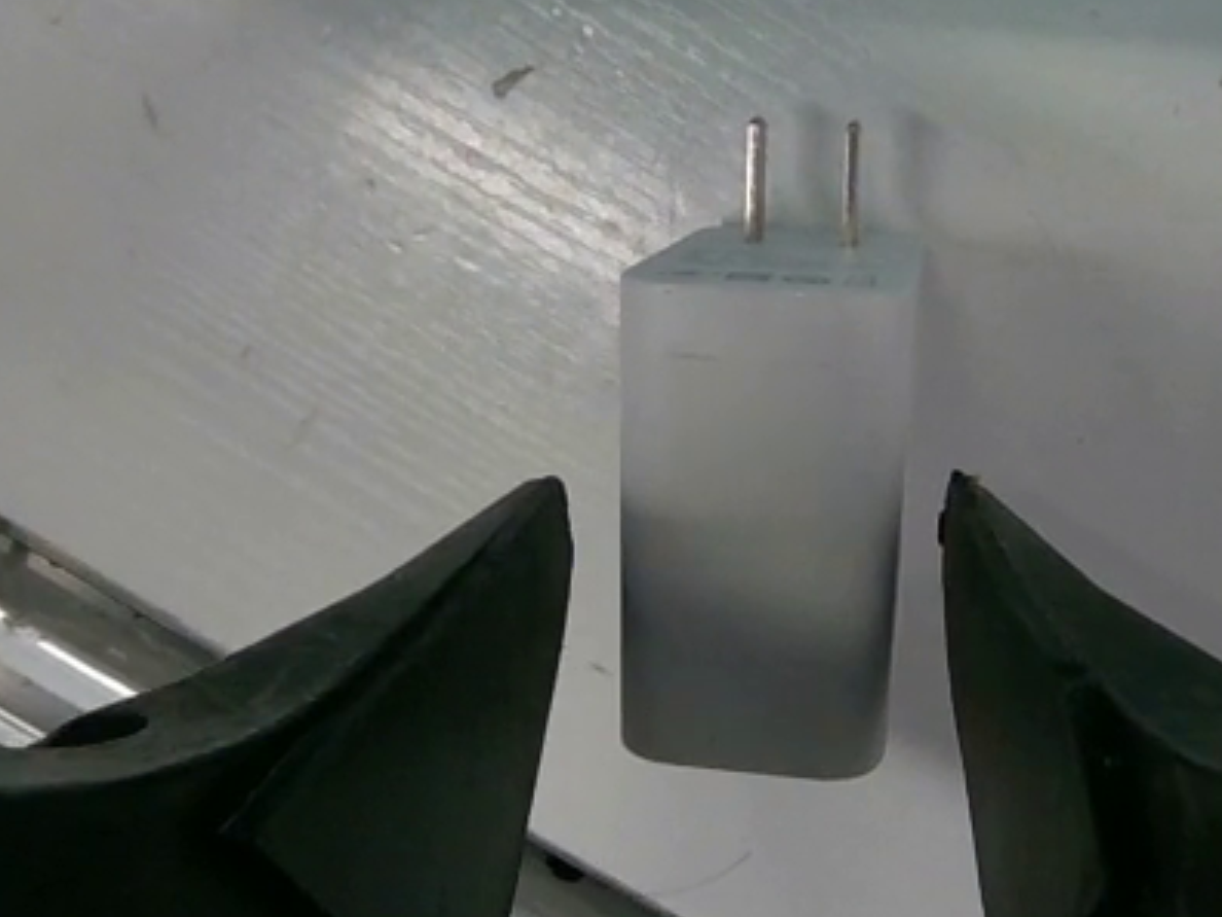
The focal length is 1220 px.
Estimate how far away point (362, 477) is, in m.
0.194
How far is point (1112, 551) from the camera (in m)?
0.179
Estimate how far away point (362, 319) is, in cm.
18.8
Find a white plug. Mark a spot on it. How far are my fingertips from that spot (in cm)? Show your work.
Where the fingertips would meet: at (749, 516), depth ≈ 14.9 cm
White plug: at (763, 338), depth ≈ 12.4 cm
Ahead = object depth - fingertip depth = 12.4 - 14.9 = -2.5 cm
Right of the fingertips ≈ 0.2 cm
Down from the fingertips ≈ -2.1 cm
Straight-line distance = √(ahead² + right² + down²) = √((-2.5)² + 0.2² + (-2.1)²) = 3.3 cm
